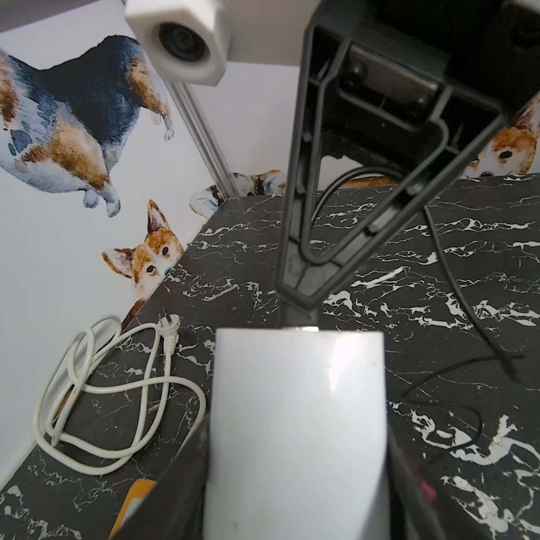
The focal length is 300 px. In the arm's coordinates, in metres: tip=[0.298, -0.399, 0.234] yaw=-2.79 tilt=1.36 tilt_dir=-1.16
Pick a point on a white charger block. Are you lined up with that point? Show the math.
White charger block: at (298, 413)
Spot straight below the gripper: (300, 434)
Gap right in the picture ≈ 0.009 m
Gap up in the picture ≈ -0.008 m, after correcting for the viewing angle (in raw pixels, the point is above the landing spot)
Picture right, in the arm's axes = (cos(yaw), sin(yaw)) = (cos(-2.79), sin(-2.79)) = (-0.939, -0.344)
Picture up, in the arm's axes = (-sin(yaw), cos(yaw)) = (0.344, -0.939)
Move = gap right · picture right + gap up · picture up = 0.009 · (-0.939, -0.344) + (-0.008) · (0.344, -0.939) = (-0.011, 0.004) m
Goal = tip + move = (0.298, -0.399) + (-0.011, 0.004) = (0.287, -0.395) m
Distance to move = √((-0.011)² + 0.004²) = 0.012 m
Lined up (within 0.02 m)? 0.012 < 0.02, so yes
